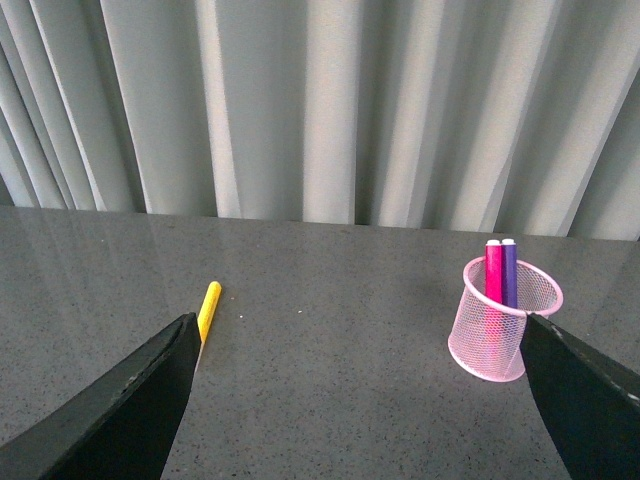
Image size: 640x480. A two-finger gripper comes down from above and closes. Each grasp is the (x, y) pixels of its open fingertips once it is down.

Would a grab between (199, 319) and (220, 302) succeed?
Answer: No

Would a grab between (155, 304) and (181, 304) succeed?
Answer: No

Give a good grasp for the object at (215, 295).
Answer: [[195, 309], [224, 310]]

